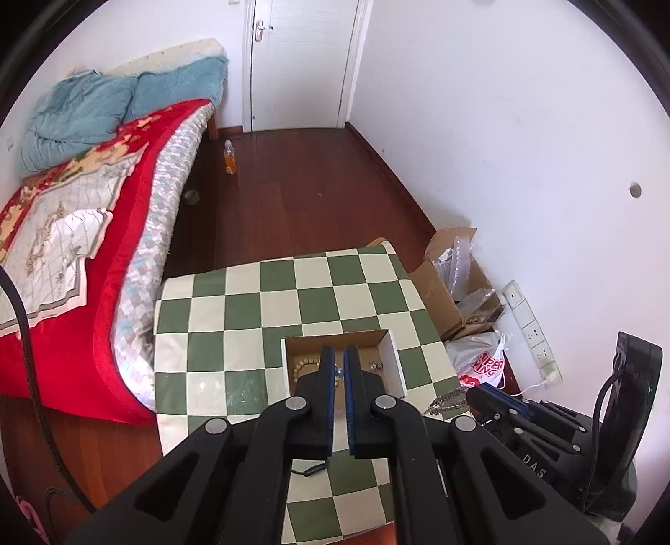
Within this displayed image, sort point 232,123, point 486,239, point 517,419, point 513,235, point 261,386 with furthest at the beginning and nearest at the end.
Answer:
point 232,123 → point 486,239 → point 513,235 → point 261,386 → point 517,419

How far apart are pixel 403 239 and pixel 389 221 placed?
0.138 metres

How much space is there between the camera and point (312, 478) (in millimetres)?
317

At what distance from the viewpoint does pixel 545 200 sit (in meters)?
0.611

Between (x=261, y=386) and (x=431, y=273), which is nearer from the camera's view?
(x=261, y=386)

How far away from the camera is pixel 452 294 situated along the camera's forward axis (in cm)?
99.6

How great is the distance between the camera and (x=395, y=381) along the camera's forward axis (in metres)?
0.389

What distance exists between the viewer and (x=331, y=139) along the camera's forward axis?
6.244ft

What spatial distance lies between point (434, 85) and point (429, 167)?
460mm

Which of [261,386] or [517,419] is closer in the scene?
[517,419]

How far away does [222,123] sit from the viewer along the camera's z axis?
68.00 inches

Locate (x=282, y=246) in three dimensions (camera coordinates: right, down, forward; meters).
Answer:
(-0.251, -0.173, 1.150)

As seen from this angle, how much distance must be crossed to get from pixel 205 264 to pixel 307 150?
3.944ft

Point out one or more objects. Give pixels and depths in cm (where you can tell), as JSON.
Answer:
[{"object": "white shopping bag", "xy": [482, 369], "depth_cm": 73.1}, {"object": "chunky silver chain", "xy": [450, 403]}, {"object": "power strip", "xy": [532, 331], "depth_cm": 73.8}, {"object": "red quilt", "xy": [105, 268]}, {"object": "black cord", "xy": [310, 470]}, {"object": "wooden bead bracelet", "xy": [298, 367]}]

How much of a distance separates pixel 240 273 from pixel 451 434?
1.696 feet

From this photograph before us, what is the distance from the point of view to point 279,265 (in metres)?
0.543

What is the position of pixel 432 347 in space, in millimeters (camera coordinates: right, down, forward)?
(193, 127, 481)

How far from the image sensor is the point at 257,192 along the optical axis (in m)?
1.366
